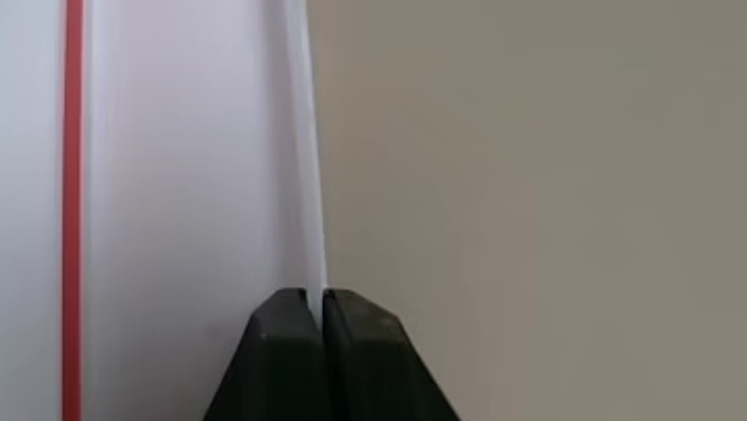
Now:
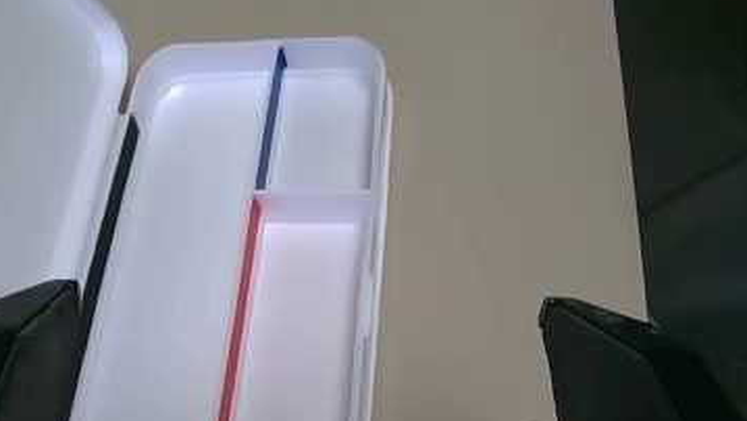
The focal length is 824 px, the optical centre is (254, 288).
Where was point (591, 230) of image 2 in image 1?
out of view
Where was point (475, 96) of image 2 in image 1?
out of view
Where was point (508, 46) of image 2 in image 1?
out of view
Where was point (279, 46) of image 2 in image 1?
out of view
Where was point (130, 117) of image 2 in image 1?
out of view
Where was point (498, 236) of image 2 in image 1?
out of view
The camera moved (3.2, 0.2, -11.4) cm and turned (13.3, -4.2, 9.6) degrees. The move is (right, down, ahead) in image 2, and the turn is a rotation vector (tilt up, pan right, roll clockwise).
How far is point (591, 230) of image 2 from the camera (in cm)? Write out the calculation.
Same point in image 1: out of view, so can't triangulate
Estimated depth ≈ 23.6 cm
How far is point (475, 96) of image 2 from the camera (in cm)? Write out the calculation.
Same point in image 1: out of view, so can't triangulate
Estimated depth ≈ 26.7 cm
